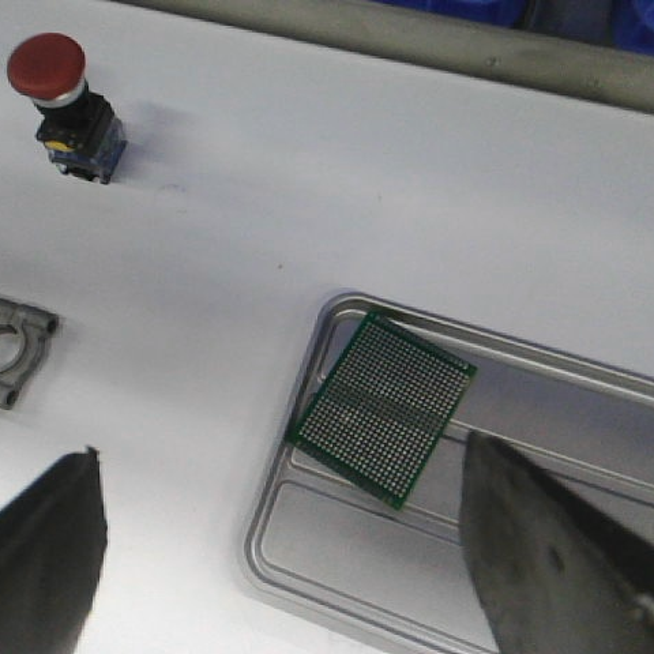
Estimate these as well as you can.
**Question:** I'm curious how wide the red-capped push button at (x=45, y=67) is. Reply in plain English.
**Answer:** Probably around 0.037 m.

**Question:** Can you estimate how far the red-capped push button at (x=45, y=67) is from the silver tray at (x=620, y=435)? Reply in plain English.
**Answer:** roughly 0.319 m

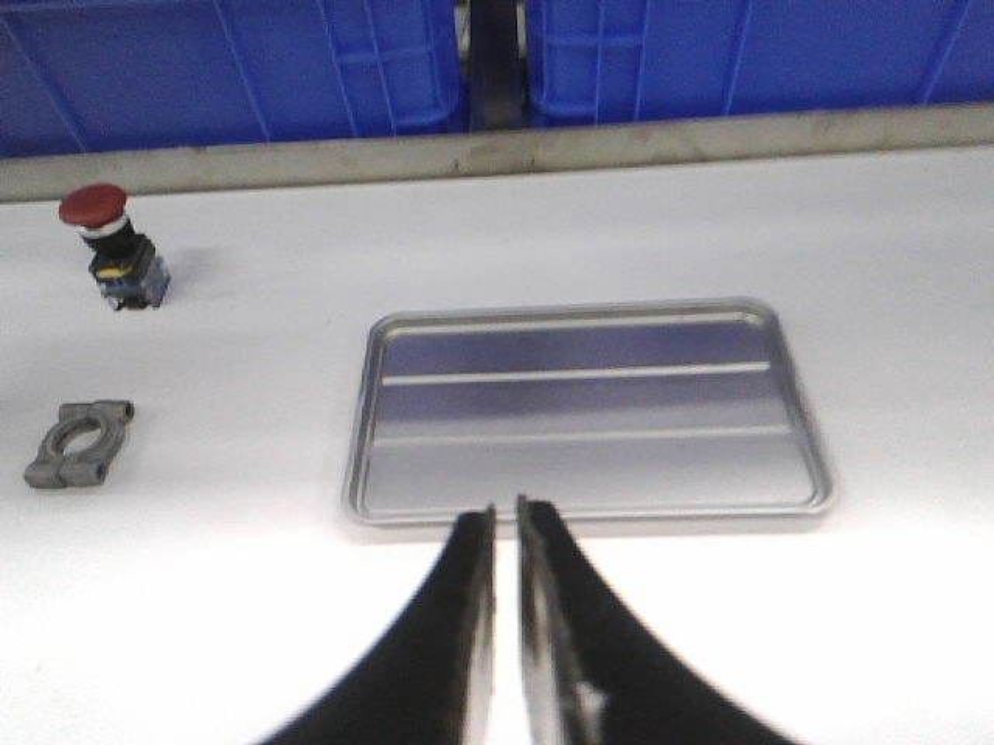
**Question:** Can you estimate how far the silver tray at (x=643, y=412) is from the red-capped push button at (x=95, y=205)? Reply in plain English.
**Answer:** roughly 0.333 m

